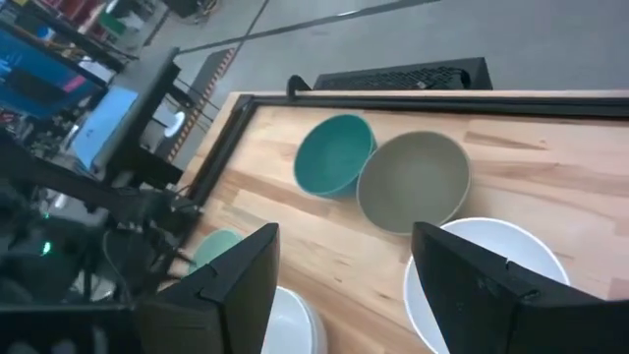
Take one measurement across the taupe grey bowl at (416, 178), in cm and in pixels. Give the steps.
Physical span ≈ 14.6 cm
Edges: (359, 183), (470, 183)
Apparent span = 470 - 359 = 111 px
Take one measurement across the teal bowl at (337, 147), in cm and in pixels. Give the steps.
Physical span ≈ 14.7 cm
Edges: (315, 195), (352, 115)
Apparent span = √((352 - 315)² + (195 - 115)²) = 88 px
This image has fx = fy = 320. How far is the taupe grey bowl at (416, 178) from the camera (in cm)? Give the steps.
Depth = focal length × physical span / apparent span = 320 × 14.6 / 111 = 42.1 cm
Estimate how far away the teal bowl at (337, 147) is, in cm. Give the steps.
Depth = focal length × physical span / apparent span = 320 × 14.7 / 88 = 53.5 cm
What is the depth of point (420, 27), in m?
1.908
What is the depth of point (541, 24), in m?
1.453
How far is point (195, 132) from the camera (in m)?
2.949
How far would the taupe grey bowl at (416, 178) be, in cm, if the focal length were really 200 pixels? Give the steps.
Depth = focal length × physical span / apparent span = 200 × 14.6 / 111 = 26.3 cm
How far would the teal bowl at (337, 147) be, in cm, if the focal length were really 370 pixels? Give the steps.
Depth = focal length × physical span / apparent span = 370 × 14.7 / 88 = 61.8 cm
